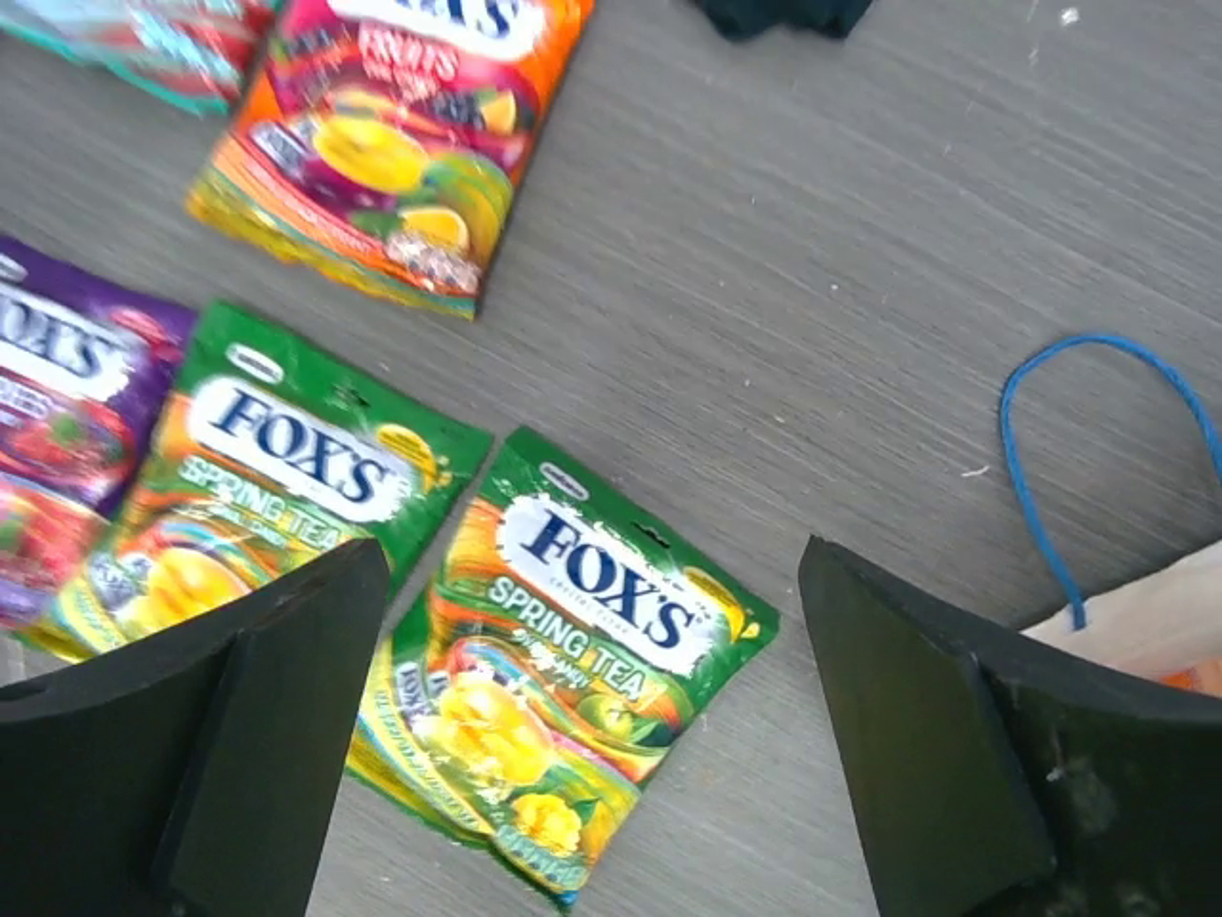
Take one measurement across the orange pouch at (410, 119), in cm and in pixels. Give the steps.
Real size ≈ 13.3 cm
Edges: (261, 61), (527, 165)
Size in pixels = √((527 − 261)² + (165 − 61)²) = 286 px
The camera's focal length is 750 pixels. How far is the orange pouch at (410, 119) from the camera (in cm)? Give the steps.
Depth = focal length × real size ÷ size in pixels = 750 × 13.3 ÷ 286 = 34.9 cm
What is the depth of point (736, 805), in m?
0.325
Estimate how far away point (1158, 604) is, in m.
0.310
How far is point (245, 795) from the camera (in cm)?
9.0
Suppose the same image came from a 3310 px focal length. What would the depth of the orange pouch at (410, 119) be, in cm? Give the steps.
Depth = focal length × real size ÷ size in pixels = 3310 × 13.3 ÷ 286 = 153.9 cm
